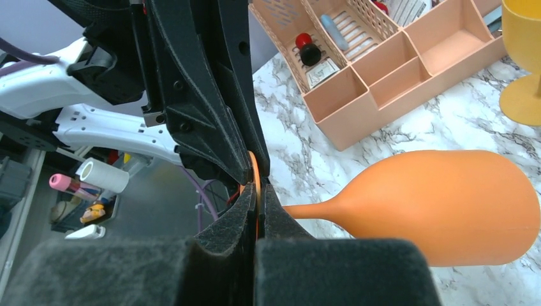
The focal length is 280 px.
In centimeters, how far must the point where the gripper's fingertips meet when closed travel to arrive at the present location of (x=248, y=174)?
1.3

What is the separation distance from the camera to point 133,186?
76.1 centimetres

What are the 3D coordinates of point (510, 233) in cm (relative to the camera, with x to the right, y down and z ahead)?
(13.5, 4.5, 15.5)

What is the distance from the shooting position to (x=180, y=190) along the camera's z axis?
634 mm

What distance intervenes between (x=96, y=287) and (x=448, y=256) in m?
0.180

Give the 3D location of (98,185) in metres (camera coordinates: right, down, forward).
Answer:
(-0.472, 0.084, 0.748)

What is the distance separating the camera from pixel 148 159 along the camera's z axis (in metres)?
0.767

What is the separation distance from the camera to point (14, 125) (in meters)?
0.381

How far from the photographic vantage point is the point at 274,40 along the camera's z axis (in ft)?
1.728

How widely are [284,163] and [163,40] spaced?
1.207ft

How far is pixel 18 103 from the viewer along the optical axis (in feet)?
1.164

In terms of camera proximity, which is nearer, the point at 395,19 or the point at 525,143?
the point at 525,143

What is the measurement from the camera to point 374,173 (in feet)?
0.562

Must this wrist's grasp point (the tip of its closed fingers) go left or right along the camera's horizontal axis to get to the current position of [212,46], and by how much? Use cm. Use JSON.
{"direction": "left", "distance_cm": 3.2}

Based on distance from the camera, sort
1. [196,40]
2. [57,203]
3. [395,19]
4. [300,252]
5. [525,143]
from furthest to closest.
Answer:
[57,203] → [395,19] → [525,143] → [196,40] → [300,252]

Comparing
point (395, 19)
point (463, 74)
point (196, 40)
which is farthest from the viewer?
point (395, 19)

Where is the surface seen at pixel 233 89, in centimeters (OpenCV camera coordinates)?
(-2.4, -4.0, 16.9)

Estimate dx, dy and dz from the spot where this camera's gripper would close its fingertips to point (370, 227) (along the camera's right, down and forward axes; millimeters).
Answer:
(63, 24, 13)

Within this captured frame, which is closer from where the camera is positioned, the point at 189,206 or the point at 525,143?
the point at 525,143

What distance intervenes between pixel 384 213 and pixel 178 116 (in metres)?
0.148

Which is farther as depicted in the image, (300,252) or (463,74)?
(463,74)

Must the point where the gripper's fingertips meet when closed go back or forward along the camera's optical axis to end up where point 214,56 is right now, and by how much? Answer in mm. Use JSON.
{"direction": "forward", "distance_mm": 27}

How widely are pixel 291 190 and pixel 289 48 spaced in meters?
0.333

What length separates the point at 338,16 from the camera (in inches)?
23.45

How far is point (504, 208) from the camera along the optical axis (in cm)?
15.4

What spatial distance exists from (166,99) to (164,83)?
12 mm

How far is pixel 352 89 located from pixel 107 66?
0.330 meters
